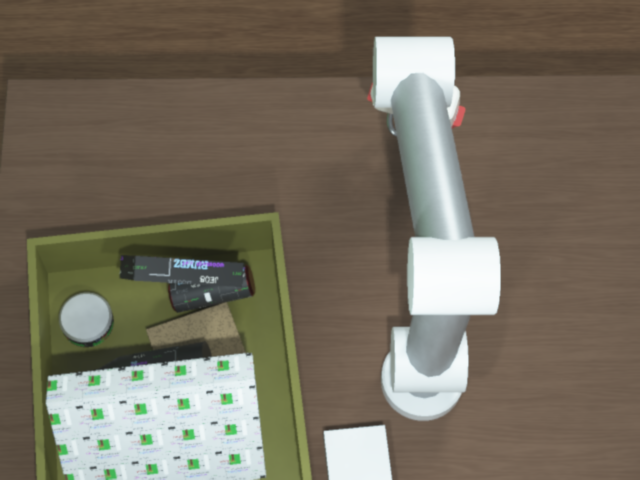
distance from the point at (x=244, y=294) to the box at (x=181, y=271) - 16cm.
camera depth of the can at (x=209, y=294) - 211cm.
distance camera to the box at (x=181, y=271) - 199cm.
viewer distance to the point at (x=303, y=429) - 198cm.
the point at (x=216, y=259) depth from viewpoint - 221cm.
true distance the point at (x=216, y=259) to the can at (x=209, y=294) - 11cm.
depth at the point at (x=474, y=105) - 234cm.
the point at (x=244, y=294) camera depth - 212cm.
